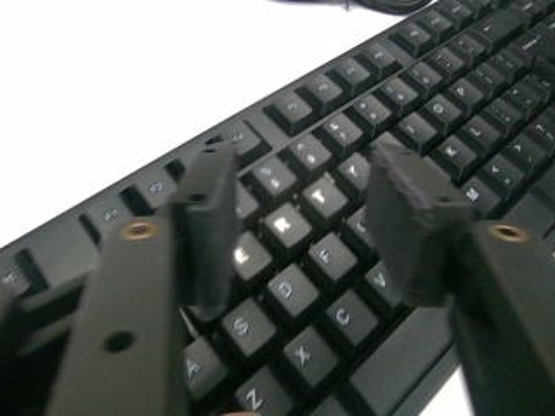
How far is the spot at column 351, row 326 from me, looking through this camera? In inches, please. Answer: around 4.8 in
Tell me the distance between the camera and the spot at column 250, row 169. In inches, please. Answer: around 5.8 in
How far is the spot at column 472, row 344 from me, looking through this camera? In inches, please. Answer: around 2.6 in
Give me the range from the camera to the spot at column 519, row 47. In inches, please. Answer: around 7.7 in
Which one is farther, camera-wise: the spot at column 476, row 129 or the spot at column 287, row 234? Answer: the spot at column 476, row 129
